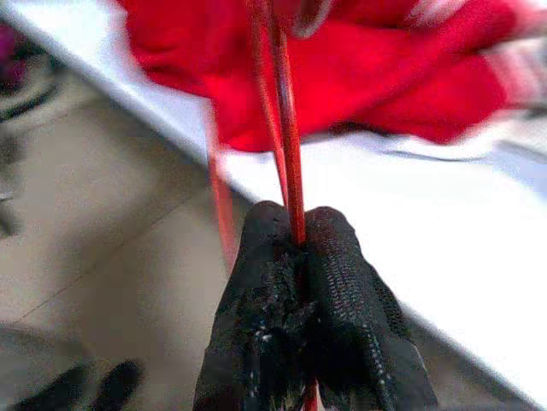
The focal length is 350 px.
<question>camera distance: the surface at (499, 149) less than the surface at (244, 295)?</question>
<answer>Nope</answer>
<question>How far away from the viewer does the surface at (207, 378) sit? Answer in a sentence.</question>
<answer>Looking through the camera, the surface at (207, 378) is about 2.2 inches away.</answer>
<question>Give the depth of the surface at (519, 359) relative to the camera. Answer in a sentence.</question>
<answer>The range from the camera to the surface at (519, 359) is 5.4 inches.</answer>
<question>Tell me the distance from the camera to the surface at (32, 190). Answer in a sentence.</question>
<answer>The surface at (32, 190) lies at roughly 35.4 inches from the camera.</answer>
<question>depth from camera for the surface at (469, 87)
Answer in a sentence.</question>
<answer>The camera is separated from the surface at (469, 87) by 6.9 inches.</answer>
<question>Give me the depth of the surface at (215, 38). Answer in a sentence.</question>
<answer>The depth at the surface at (215, 38) is 7.4 inches.</answer>
<question>The surface at (519, 359) to the surface at (32, 190), how far? Answer in a sentence.</question>
<answer>From the surface at (519, 359) to the surface at (32, 190) it is 41.5 inches.</answer>
